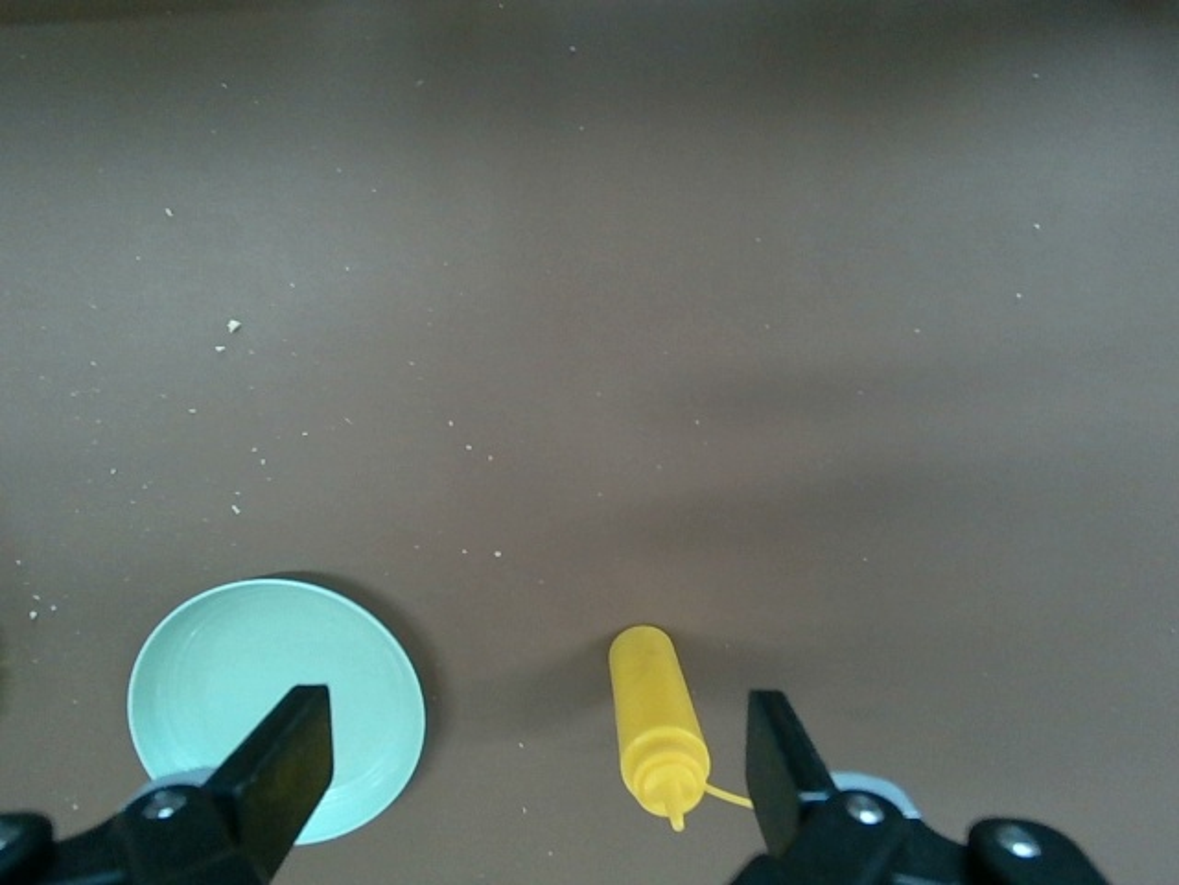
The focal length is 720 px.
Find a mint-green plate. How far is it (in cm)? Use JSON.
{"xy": [236, 660], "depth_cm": 49.6}
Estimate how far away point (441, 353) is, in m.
0.469
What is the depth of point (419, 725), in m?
0.491
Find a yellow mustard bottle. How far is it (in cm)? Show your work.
Position in the image: (658, 721)
Edges: (620, 751), (694, 714)
Size in pixels = √((694 − 620)² + (751 − 714)²) = 83 px
Physical size ≈ 4.8 cm
Depth = focal length × physical size / size in pixels = 720 × 4.8 / 83 = 41.6 cm
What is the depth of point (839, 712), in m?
0.528
